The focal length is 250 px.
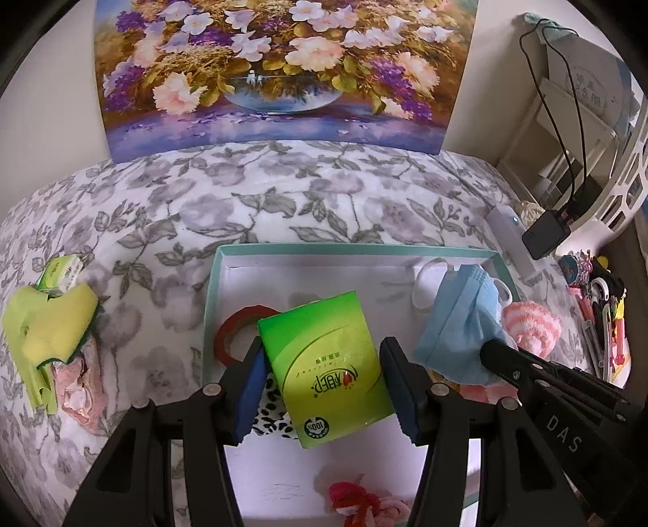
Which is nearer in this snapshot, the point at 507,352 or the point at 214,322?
the point at 507,352

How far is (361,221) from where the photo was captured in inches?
10.46

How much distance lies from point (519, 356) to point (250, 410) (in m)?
0.140

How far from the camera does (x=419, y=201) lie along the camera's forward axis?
0.985 ft

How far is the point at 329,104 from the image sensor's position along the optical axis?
304mm

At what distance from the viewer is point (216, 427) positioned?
63 mm

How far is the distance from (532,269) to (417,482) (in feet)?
0.963

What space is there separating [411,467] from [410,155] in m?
0.427

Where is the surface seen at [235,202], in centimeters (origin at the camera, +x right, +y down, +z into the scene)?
(-9.3, -8.1, 24.6)

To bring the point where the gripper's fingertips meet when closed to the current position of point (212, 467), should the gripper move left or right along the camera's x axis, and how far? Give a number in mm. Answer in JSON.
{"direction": "left", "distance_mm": 28}

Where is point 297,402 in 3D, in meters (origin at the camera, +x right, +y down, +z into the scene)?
(-0.011, 0.053, 0.096)

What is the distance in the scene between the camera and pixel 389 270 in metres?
0.233

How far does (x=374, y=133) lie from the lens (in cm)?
34.9

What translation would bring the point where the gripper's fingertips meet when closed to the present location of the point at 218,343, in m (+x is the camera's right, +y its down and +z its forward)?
(-0.075, 0.012, 0.033)

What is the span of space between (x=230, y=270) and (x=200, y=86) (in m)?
0.285

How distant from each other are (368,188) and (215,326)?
0.237 metres

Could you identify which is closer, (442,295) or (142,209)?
(442,295)

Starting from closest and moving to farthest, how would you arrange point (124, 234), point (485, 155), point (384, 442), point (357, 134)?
point (384, 442) → point (124, 234) → point (357, 134) → point (485, 155)

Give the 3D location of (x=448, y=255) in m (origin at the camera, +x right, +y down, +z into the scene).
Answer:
(0.130, -0.024, 0.233)

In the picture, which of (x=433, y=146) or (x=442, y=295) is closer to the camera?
(x=442, y=295)

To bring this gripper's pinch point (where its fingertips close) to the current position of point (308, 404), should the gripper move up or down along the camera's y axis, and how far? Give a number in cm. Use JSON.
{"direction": "down", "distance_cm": 1.9}

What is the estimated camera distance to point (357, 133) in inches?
13.61

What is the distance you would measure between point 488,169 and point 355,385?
0.544 m

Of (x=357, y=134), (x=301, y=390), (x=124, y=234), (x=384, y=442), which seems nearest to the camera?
(x=301, y=390)

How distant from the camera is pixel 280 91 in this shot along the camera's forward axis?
10.91 inches

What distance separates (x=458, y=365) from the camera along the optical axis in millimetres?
136

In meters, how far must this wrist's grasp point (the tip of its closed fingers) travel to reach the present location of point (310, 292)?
0.084
